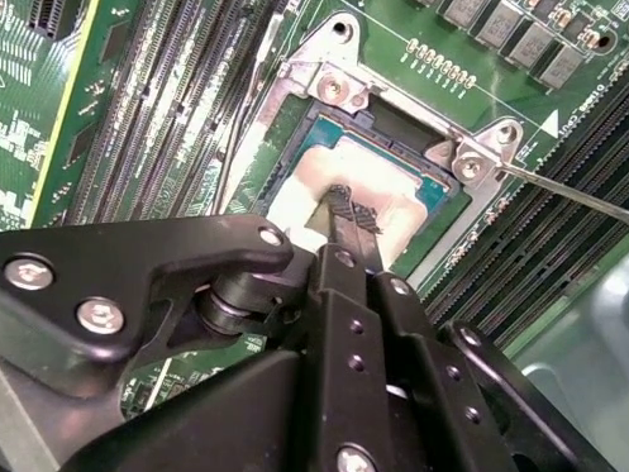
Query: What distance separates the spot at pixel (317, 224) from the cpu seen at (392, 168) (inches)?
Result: Straight line: 1.1 in.
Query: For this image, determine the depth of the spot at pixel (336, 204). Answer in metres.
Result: Roughly 0.149 m from the viewpoint.
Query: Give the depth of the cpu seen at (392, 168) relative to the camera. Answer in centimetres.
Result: Its depth is about 14.8 cm.
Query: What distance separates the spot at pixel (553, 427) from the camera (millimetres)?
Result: 97 mm, roughly.
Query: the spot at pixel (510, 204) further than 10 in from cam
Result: No.
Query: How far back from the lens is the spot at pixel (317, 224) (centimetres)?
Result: 15.4 cm from the camera.
